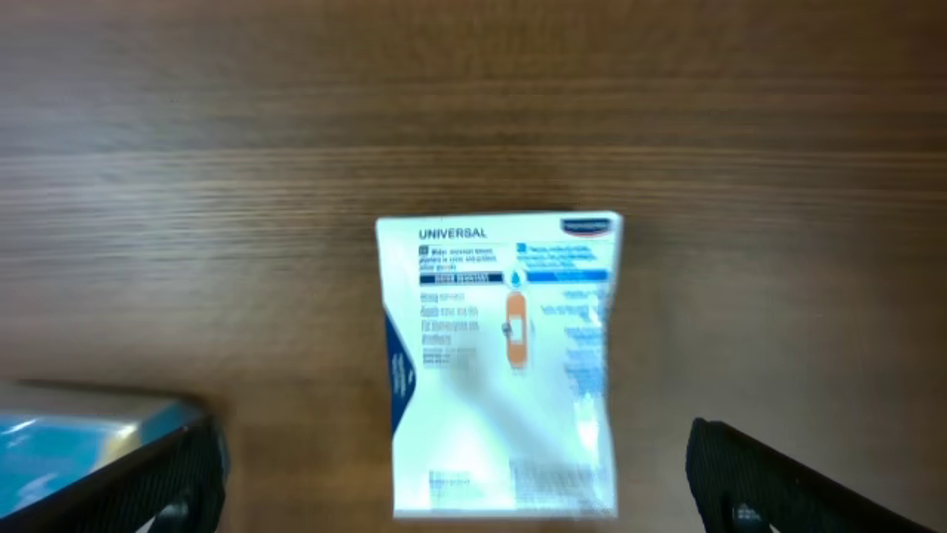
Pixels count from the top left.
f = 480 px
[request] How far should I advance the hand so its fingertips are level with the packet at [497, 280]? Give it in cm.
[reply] 7.1
